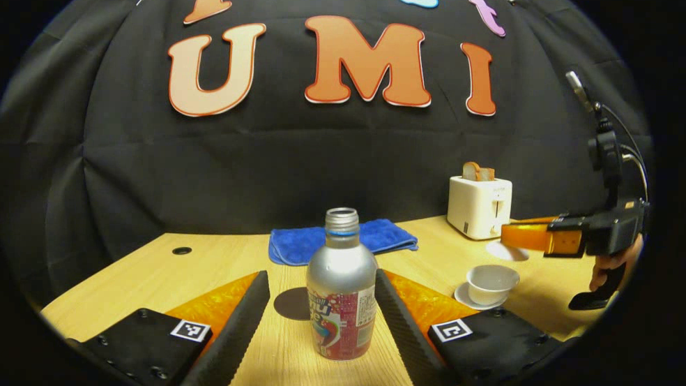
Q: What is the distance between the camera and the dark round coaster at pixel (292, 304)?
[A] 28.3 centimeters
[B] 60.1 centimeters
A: A
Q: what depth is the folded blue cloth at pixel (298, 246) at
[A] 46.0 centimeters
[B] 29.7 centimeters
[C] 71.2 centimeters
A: A
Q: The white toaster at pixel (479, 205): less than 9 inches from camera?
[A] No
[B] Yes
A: A
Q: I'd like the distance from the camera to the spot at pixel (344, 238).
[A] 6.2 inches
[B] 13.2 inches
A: A
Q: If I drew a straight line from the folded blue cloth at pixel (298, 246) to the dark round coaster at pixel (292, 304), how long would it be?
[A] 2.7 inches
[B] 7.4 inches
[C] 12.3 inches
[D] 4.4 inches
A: B
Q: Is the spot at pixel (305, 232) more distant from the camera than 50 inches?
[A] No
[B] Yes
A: A
